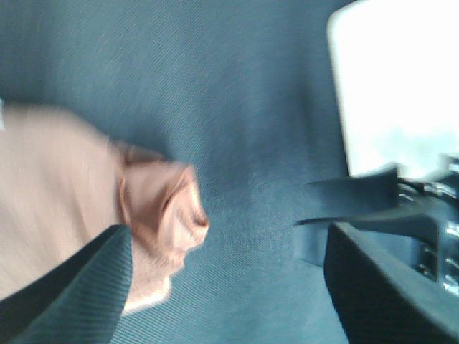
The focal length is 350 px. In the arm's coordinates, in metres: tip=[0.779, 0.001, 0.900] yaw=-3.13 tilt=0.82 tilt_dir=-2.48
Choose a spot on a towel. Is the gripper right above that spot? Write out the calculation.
Towel: at (72, 193)
Where the gripper would land: (69, 217)
Offset right in the picture ~ 0.001 m
Offset up in the picture ~ 0.016 m
Picture right, in the arm's axes = (cos(yaw), sin(yaw)) = (cos(-3.13), sin(-3.13)) = (-1.000, -0.012)
Picture up, in the arm's axes = (-sin(yaw), cos(yaw)) = (0.012, -1.000)
Move = offset right * picture right + offset up * picture up = 0.001 * (-1.000, -0.012) + 0.016 * (0.012, -1.000) = (-0.001, -0.016) m
New position = tip + move = (0.779, 0.001) + (-0.001, -0.016) = (0.778, -0.015) m
Distance to move = sqrt((-0.001)**2 + (-0.016)**2) = 0.016 m
Lined up (within 0.02 m)? 0.016 < 0.02, so yes
